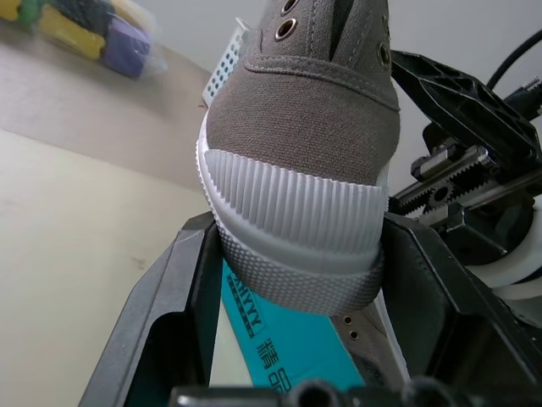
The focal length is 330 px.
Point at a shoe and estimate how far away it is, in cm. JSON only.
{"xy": [298, 140], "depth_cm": 7.4}
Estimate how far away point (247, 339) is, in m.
0.218
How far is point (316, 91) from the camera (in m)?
0.076
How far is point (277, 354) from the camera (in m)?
0.201
